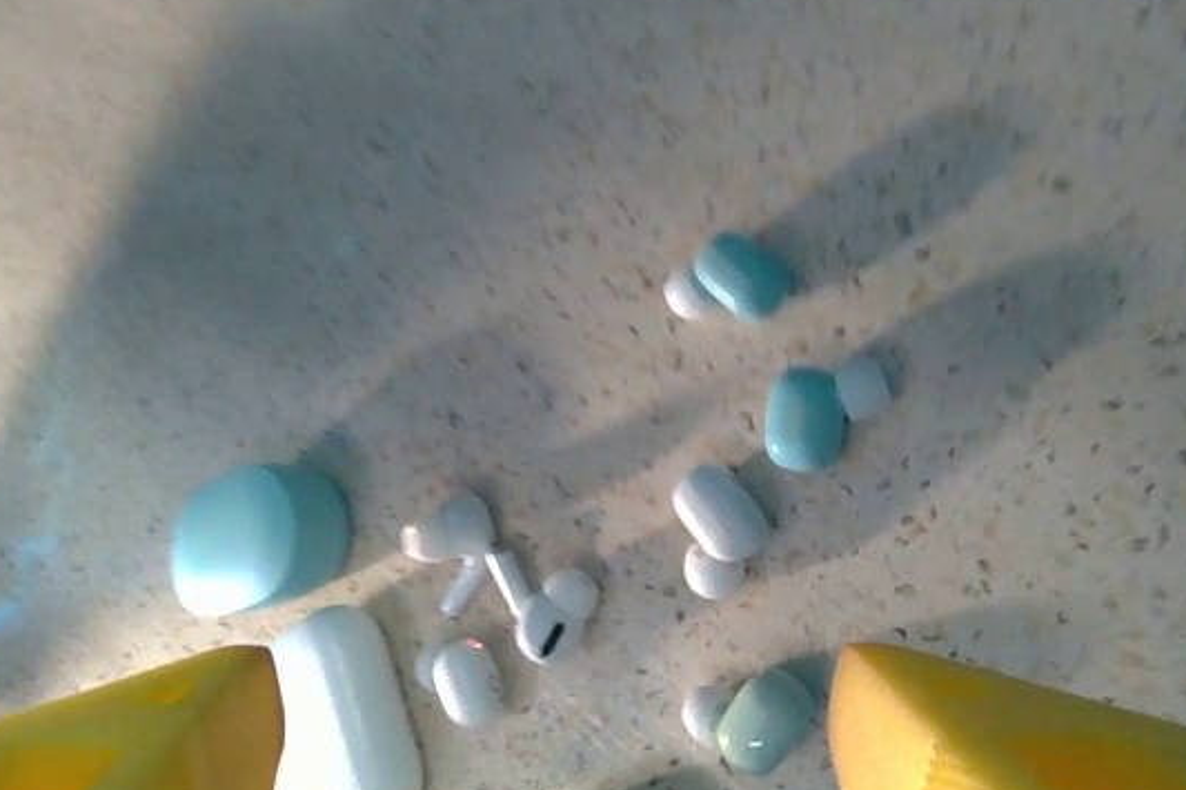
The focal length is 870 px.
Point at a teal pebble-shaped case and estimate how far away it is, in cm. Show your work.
Pixel: (257, 539)
Endpoints: (238, 469), (276, 601)
Size in pixels = √((276 − 238)² + (601 − 469)²) = 137 px
Actual size ≈ 3.9 cm
Depth = focal length × actual size ÷ size in pixels = 870 × 3.9 ÷ 137 = 24.8 cm
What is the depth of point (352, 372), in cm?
26.5
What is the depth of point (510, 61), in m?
0.242
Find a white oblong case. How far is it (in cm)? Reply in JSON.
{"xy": [343, 722], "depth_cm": 22.3}
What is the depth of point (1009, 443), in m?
0.161
